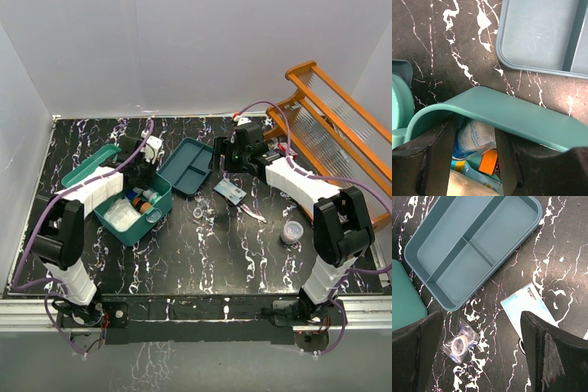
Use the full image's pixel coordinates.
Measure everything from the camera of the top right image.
the orange-capped bottle @ [489, 161] lateral offset ... Right 17 millimeters.
